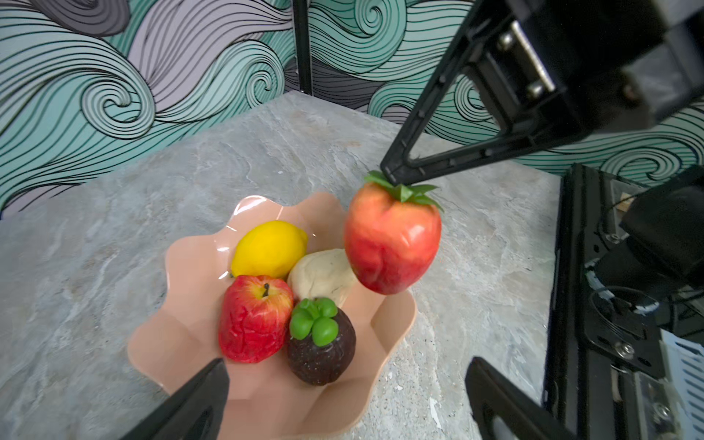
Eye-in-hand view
In the comparison between the spot at (x=113, y=121) and the strawberry at pixel (x=392, y=244), the closer to the camera is the strawberry at pixel (x=392, y=244).
From where the picture was taken, the spot at (x=174, y=281) is about 24.8 cm away.
A string stretched from the strawberry at pixel (x=392, y=244) to the spot at (x=587, y=251) would measure 38.9 cm.
The spot at (x=371, y=367) lies at a distance from the spot at (x=193, y=284) of about 19.6 cm.
As far as I can tell, the spot at (x=587, y=251) is 35.1 cm from the camera.
Of the spot at (x=371, y=367) and the spot at (x=193, y=284), the shallower in depth is the spot at (x=371, y=367).
